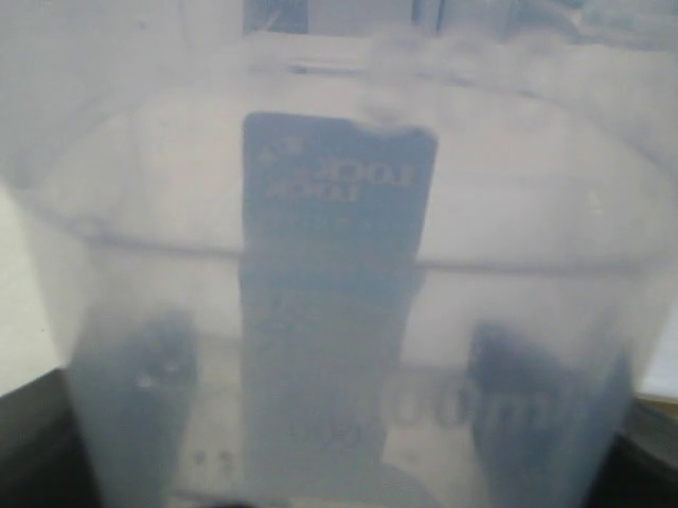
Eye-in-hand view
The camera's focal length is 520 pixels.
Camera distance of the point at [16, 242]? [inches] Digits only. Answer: 11.0
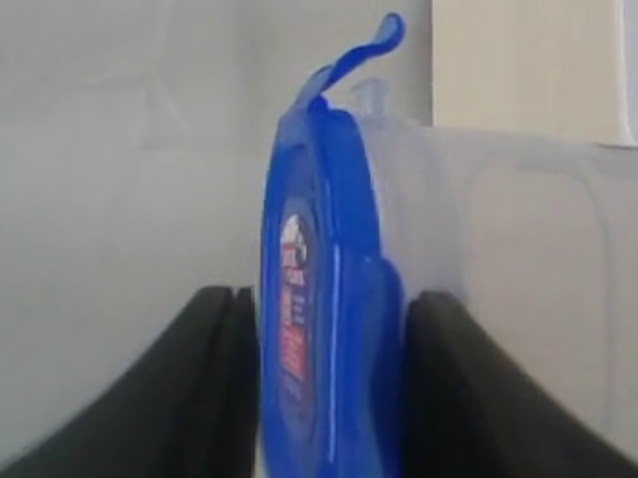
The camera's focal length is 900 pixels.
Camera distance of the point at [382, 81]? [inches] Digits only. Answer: 22.7
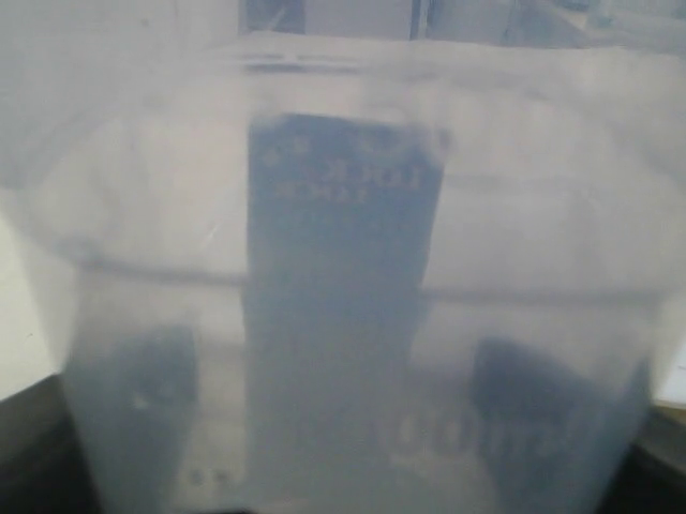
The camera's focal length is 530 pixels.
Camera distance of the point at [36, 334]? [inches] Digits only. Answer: 8.7
